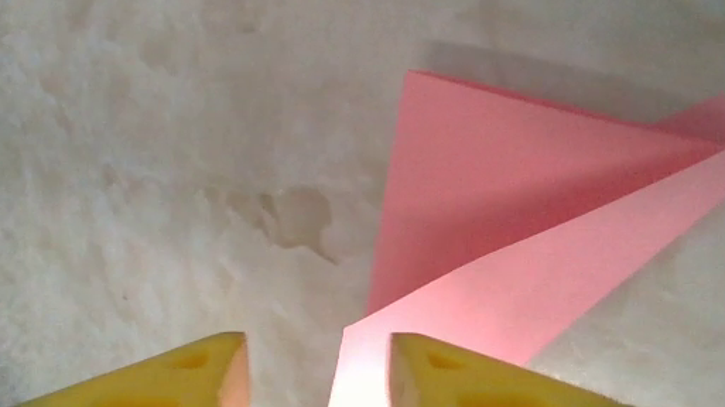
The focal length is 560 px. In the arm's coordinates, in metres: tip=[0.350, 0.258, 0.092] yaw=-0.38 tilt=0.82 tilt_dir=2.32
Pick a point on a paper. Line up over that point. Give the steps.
Paper: at (525, 207)
Spot straight below the gripper: (527, 250)
Gap right in the picture ≈ -0.001 m
Gap up in the picture ≈ 0.011 m
Picture right, in the arm's axes = (cos(yaw), sin(yaw)) = (cos(-0.38), sin(-0.38)) = (0.929, -0.371)
Picture up, in the arm's axes = (-sin(yaw), cos(yaw)) = (0.371, 0.929)
Move = gap right * picture right + gap up * picture up = -0.001 * (0.929, -0.371) + 0.011 * (0.371, 0.929) = (0.003, 0.011) m
New position = tip + move = (0.350, 0.258) + (0.003, 0.011) = (0.353, 0.269) m
Length of the move = sqrt(0.003^2 + 0.011^2) = 0.011 m
Already lined up (within 0.02 m)? 0.011 < 0.02, so yes
